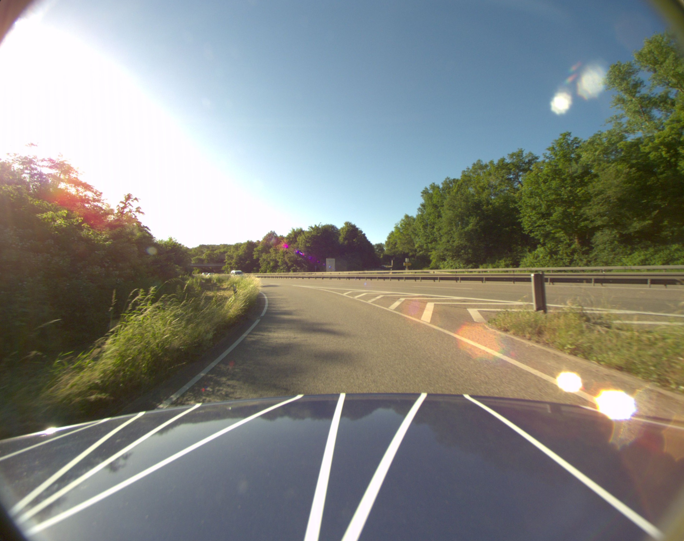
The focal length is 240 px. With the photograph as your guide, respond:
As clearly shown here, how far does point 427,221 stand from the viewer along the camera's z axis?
5092 centimetres

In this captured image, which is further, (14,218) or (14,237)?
(14,218)

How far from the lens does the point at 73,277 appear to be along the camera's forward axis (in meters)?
6.97

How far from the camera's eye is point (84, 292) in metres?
6.66

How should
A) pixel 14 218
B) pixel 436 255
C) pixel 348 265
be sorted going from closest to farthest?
1. pixel 14 218
2. pixel 436 255
3. pixel 348 265

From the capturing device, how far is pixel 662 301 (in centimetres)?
839

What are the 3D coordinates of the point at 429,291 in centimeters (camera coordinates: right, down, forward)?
(517, 108, 1447)

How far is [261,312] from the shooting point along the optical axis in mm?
10549

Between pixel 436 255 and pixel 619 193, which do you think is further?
pixel 436 255

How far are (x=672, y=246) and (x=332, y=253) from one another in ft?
180

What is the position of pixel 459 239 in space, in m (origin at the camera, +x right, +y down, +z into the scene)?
(19.44, -5.60, 40.28)

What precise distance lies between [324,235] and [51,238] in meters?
60.1

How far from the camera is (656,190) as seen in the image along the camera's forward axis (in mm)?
27080

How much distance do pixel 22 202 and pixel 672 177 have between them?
5154 centimetres

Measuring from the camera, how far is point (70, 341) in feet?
18.5

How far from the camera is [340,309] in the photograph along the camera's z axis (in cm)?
991

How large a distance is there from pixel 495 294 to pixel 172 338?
13.0 meters

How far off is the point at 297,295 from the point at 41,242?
35.6 ft

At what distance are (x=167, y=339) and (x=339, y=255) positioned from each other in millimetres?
66100

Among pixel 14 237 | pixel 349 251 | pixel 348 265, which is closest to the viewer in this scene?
pixel 14 237

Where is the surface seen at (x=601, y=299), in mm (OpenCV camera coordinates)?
(9817, 1012, 9124)

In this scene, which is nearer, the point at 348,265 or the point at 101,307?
the point at 101,307

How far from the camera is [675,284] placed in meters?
12.0
